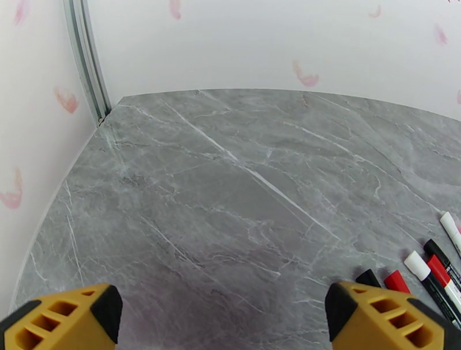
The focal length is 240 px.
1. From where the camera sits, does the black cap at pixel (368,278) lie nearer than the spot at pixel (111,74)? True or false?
True.
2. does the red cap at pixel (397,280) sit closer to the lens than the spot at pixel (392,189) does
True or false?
True.
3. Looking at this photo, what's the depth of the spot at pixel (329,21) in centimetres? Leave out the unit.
31.1
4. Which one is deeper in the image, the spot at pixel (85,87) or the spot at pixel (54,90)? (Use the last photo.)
spot at pixel (85,87)
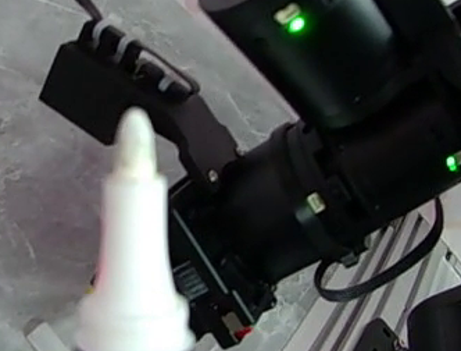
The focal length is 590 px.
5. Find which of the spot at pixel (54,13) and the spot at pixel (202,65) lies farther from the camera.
spot at pixel (202,65)
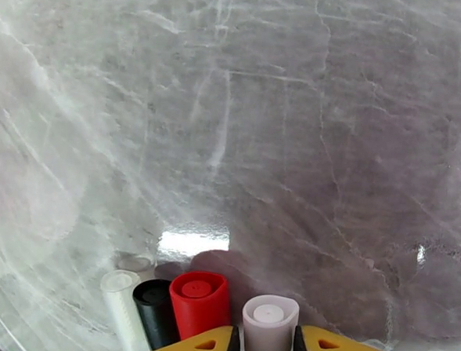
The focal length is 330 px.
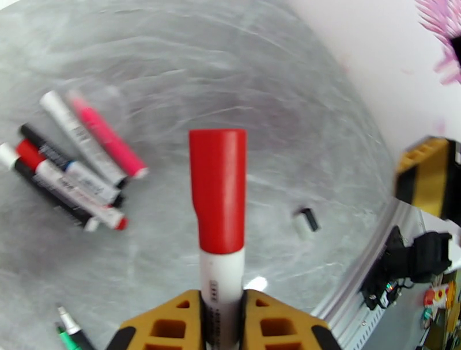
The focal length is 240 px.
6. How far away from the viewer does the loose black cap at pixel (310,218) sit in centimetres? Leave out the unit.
30.0
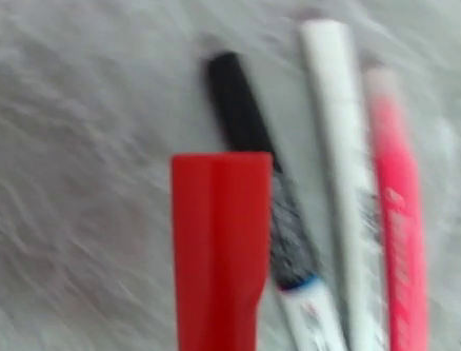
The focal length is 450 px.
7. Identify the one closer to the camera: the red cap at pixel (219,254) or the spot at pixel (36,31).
red cap at pixel (219,254)
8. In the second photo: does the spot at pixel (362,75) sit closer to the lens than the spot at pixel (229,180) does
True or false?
True.
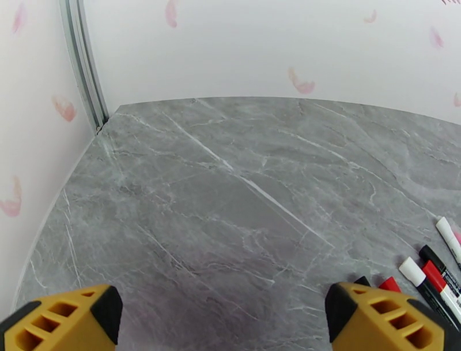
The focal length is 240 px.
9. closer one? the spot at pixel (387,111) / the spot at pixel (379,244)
spot at pixel (379,244)
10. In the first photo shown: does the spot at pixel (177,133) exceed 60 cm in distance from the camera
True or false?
False.
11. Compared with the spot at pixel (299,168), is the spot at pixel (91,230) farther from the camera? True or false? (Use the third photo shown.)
True.
